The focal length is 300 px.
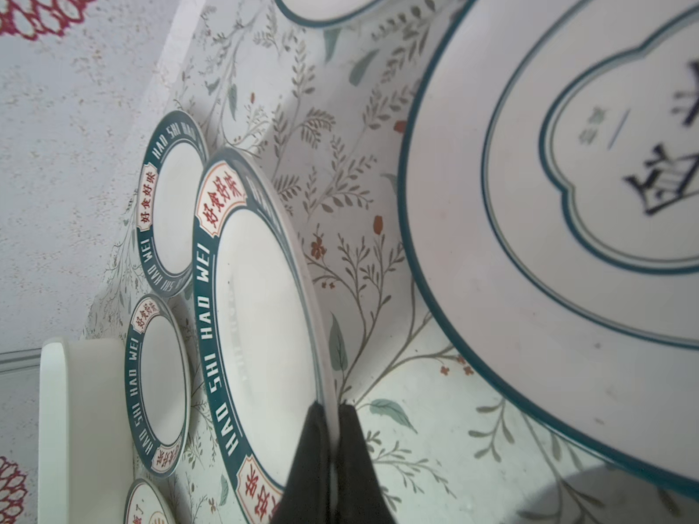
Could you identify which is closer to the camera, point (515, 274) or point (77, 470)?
point (515, 274)

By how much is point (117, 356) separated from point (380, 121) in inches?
17.94

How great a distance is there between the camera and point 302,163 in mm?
203

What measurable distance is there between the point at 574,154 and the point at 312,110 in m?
0.151

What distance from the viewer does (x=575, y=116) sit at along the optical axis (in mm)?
111

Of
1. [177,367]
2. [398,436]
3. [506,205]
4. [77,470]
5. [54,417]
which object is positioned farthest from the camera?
[54,417]

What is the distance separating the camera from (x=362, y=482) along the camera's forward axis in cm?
6.5

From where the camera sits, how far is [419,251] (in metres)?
0.134

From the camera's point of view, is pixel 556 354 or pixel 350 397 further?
pixel 350 397

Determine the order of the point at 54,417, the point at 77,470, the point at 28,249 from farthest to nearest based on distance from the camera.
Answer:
the point at 54,417
the point at 28,249
the point at 77,470

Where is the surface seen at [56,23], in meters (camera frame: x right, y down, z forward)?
(-0.308, -0.235, 0.285)

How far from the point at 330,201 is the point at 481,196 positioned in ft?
0.295

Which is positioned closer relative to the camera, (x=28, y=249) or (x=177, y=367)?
(x=177, y=367)

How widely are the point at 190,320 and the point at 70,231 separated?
0.357 meters

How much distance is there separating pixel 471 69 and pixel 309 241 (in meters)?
0.125

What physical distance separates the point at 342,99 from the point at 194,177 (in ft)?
0.598

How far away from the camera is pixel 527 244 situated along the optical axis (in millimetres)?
120

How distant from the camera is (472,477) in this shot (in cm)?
13.6

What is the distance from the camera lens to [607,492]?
11.0 centimetres

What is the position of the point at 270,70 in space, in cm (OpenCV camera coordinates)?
(-6.3, -14.2, 22.6)

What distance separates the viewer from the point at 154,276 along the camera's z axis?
32.6 centimetres

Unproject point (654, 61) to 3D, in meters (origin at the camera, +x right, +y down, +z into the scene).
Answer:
(0.099, -0.061, 0.099)

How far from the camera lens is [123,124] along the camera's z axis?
387 millimetres
